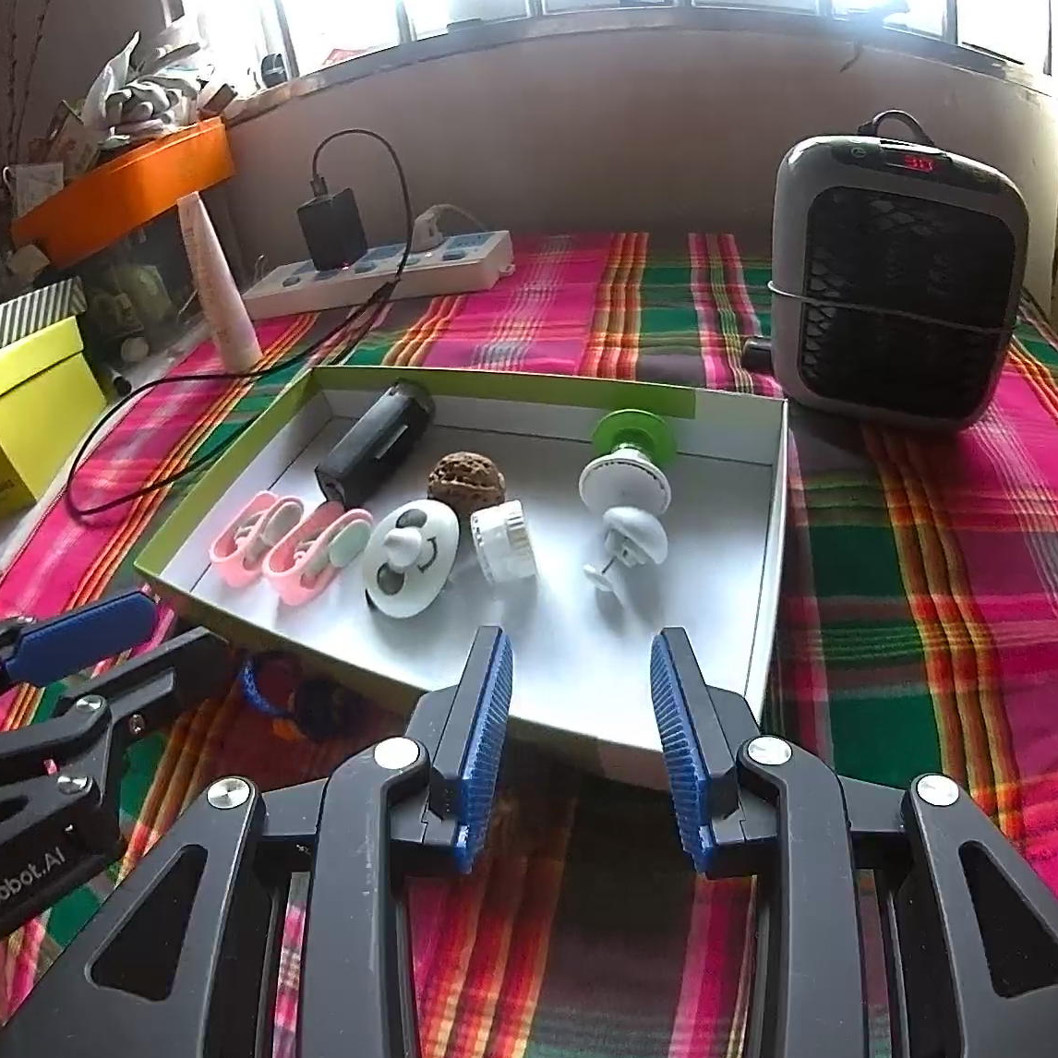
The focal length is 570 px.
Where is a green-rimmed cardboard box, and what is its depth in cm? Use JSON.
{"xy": [582, 650], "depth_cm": 18.2}
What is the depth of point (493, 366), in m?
0.315
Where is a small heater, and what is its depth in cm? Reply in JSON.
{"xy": [900, 246], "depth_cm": 18.3}
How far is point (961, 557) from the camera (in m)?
0.188
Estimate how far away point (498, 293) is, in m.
0.399
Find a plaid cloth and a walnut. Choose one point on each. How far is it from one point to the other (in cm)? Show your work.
Plaid cloth: at (1007, 608), depth: about 16.7 cm
Walnut: at (469, 484), depth: about 20.9 cm
Difference in the image plane: about 20.8 cm
Depth difference = 20.9 - 16.7 = 4.2 cm
Total distance = sqrt(difference in the image plane^2 + depth difference^2) = sqrt(20.8^2 + 4.2^2) = 21.2 cm
